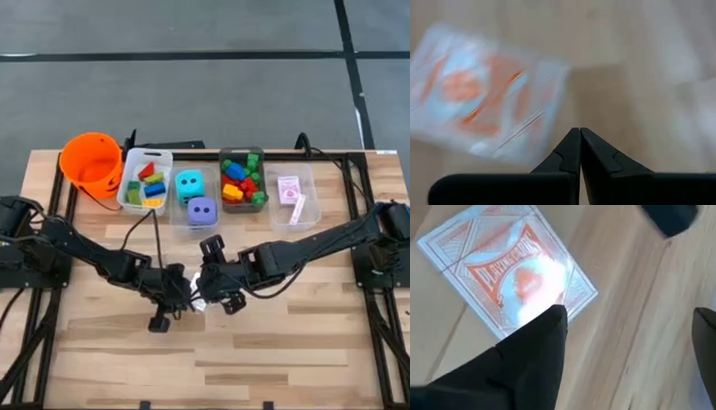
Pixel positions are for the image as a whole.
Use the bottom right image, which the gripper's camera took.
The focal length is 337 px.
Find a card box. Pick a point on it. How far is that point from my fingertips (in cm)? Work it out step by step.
Where the fingertips would meet: pixel (632, 320), depth ≈ 10.9 cm
Card box: pixel (506, 270), depth ≈ 21.6 cm
Forward = object depth − fingertip depth = 21.6 − 10.9 = 10.7 cm
Right of the fingertips ≈ -7.0 cm
Down from the fingertips ≈ -1.4 cm
Total distance = √(forward² + right² + down²) = √(10.7² + (-7.0)² + (-1.4)²) = 12.9 cm
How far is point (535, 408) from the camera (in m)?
0.07
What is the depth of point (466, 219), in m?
0.21
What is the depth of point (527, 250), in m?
0.22
